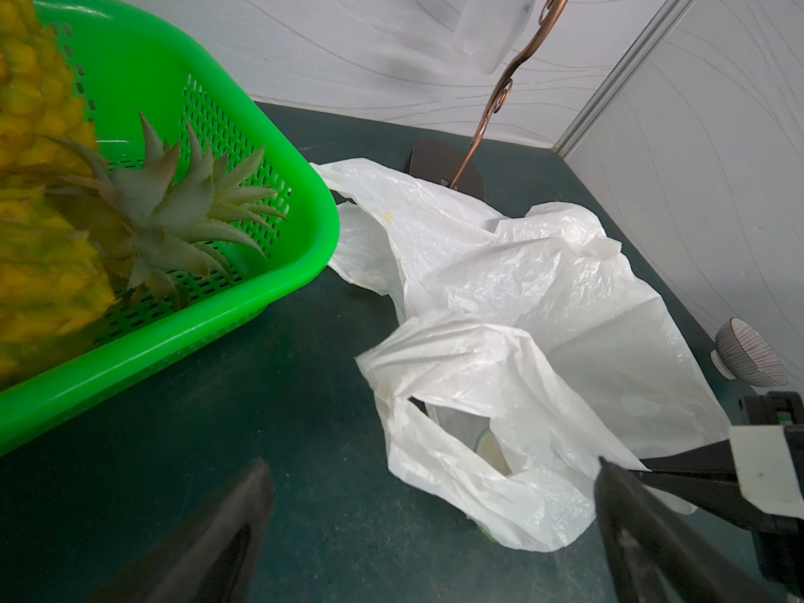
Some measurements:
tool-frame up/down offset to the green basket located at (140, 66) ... 11.5 cm up
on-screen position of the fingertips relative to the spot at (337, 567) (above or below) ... above
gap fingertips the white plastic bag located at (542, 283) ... 25.0 cm
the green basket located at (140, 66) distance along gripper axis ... 24.2 cm
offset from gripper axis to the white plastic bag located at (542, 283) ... 10.4 cm right / 4.9 cm down
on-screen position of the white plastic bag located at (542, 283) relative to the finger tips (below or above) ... above
